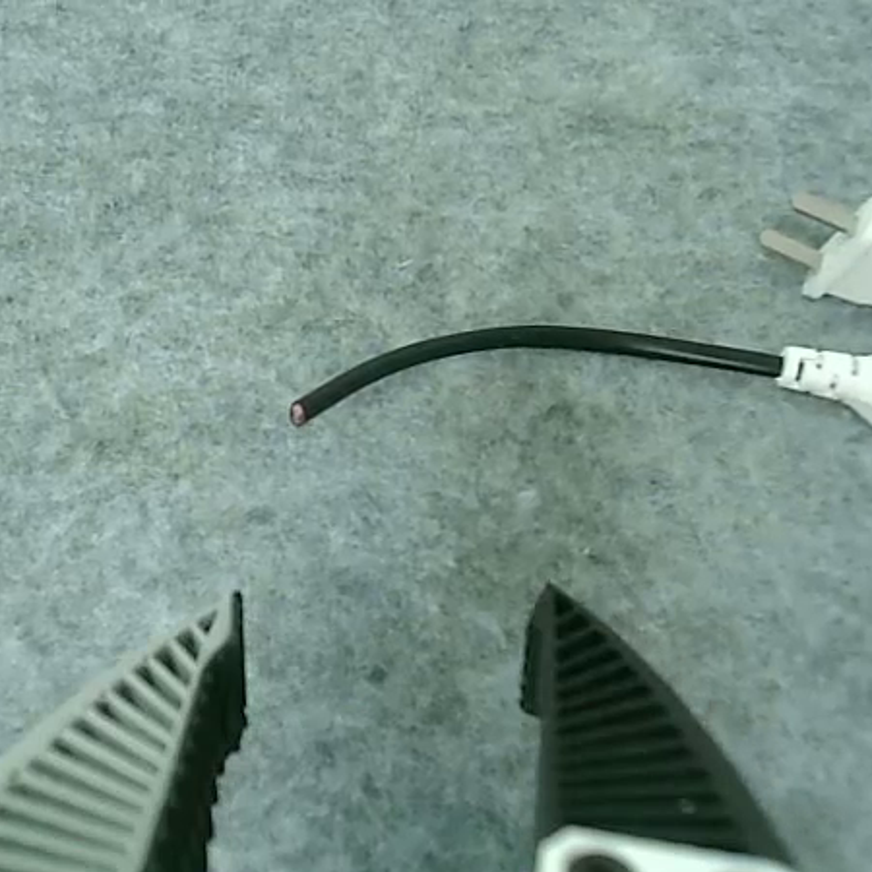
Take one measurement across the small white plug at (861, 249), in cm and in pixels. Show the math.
Real size ≈ 2.5 cm
Edges: (852, 301), (870, 198)
Apparent size = √((870 - 852)² + (301 - 198)²) = 105 px
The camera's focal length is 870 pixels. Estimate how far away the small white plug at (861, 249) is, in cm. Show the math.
Distance from the camera = focal length × real size / apparent size = 870 × 2.5 / 105 = 20.7 cm
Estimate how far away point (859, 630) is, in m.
0.181
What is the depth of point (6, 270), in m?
0.215
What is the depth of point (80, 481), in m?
0.192
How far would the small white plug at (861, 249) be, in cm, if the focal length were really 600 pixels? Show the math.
Distance from the camera = focal length × real size / apparent size = 600 × 2.5 / 105 = 14.3 cm
